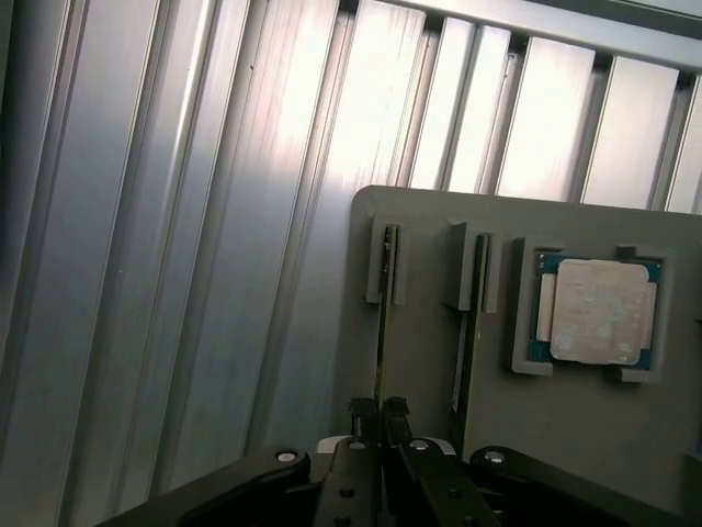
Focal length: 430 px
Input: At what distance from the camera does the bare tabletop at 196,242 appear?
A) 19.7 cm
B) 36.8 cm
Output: A
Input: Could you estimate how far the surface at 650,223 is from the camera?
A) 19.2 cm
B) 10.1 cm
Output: A
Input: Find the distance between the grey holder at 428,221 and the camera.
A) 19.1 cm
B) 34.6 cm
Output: A
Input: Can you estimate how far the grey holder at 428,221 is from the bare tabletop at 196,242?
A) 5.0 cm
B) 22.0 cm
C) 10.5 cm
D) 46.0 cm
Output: C
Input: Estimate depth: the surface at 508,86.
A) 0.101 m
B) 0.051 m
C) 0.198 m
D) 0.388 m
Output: C
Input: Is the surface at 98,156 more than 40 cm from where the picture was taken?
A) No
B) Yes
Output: A
